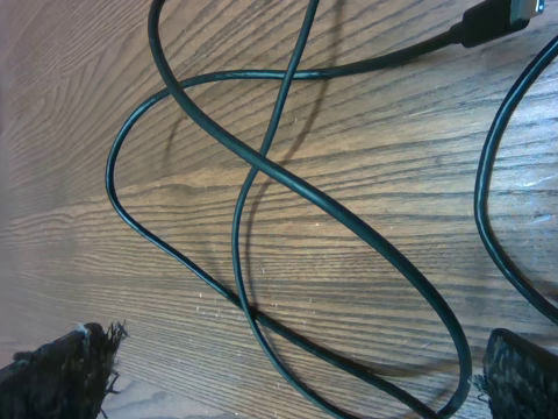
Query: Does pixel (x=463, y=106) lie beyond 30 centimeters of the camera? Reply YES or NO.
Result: NO
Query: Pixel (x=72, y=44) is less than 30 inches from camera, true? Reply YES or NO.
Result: YES
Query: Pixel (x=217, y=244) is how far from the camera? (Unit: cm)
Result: ~24.9 centimeters
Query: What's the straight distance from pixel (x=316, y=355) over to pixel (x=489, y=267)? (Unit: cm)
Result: ~10.2 centimeters
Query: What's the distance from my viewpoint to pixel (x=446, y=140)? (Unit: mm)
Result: ~151 millimeters
